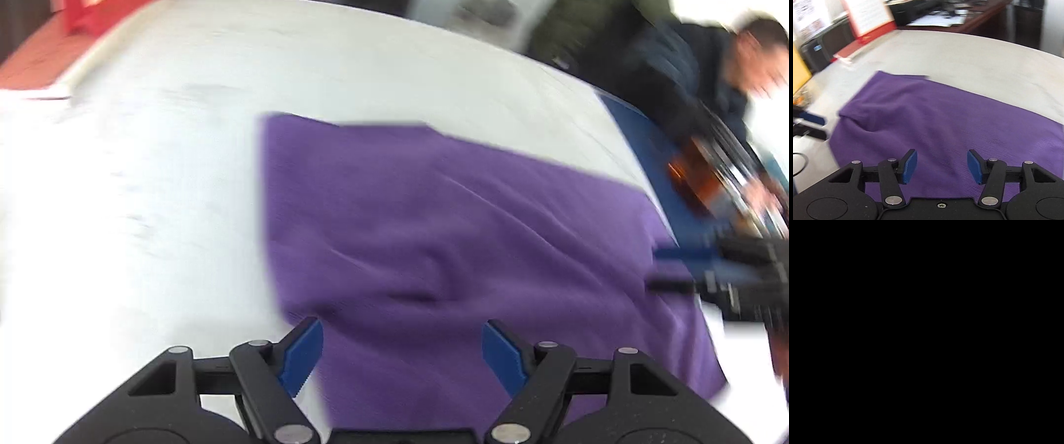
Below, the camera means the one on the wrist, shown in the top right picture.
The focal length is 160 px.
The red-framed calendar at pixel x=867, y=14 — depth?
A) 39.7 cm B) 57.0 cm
B
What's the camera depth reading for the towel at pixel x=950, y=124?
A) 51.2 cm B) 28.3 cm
B
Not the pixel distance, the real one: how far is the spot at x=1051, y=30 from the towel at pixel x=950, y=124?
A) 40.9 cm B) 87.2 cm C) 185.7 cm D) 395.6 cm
C
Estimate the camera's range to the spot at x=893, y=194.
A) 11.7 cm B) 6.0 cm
B
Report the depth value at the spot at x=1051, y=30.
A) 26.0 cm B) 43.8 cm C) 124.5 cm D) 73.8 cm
C
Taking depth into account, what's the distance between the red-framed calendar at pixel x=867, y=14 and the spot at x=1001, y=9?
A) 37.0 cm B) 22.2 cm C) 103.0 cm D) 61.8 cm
C
